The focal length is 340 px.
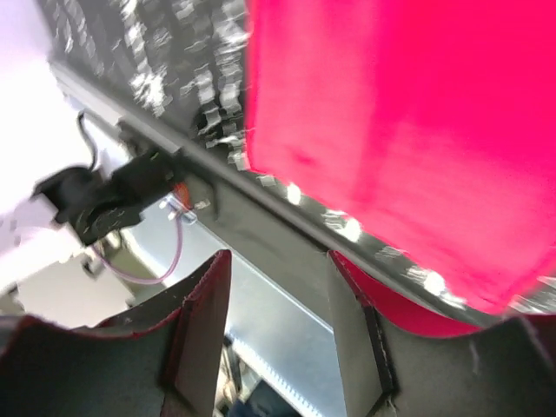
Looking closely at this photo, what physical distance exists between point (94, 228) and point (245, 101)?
0.234 meters

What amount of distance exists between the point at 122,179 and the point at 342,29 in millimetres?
327

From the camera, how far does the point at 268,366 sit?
2.286 feet

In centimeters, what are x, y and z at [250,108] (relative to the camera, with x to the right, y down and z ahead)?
(-2.6, -8.9, 29.0)

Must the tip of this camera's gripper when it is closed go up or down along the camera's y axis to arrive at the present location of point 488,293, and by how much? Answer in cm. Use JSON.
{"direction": "down", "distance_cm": 3.6}

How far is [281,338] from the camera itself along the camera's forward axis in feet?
1.815

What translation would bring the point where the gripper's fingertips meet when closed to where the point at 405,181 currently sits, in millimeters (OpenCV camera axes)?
(85, -40, 78)

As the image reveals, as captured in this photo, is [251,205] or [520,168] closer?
[520,168]

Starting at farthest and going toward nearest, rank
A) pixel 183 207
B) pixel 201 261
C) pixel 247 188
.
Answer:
pixel 201 261 → pixel 183 207 → pixel 247 188

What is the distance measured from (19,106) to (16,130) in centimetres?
4.4

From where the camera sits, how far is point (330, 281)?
13.7 centimetres

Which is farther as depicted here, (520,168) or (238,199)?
(238,199)

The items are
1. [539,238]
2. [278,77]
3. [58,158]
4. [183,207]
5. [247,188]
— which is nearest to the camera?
[539,238]

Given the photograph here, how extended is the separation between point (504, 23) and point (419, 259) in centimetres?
16.5

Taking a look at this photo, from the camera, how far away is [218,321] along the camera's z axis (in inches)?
4.60

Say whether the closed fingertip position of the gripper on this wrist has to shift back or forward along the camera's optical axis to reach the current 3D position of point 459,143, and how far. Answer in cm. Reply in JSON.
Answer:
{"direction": "forward", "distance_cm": 3.7}

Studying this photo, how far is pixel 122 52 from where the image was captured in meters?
0.381

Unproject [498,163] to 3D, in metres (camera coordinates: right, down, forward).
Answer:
(0.115, -0.026, 0.179)

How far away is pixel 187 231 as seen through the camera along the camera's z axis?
56.2cm

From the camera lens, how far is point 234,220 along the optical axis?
42.7 centimetres

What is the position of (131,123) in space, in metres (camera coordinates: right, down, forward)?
(-0.206, -0.122, 0.466)

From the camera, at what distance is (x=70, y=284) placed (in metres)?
2.116

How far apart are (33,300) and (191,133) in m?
2.221

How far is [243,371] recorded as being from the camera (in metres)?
0.881

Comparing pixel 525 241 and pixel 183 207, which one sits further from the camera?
pixel 183 207

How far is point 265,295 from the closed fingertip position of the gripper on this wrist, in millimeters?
364

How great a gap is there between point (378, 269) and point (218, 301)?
213 mm
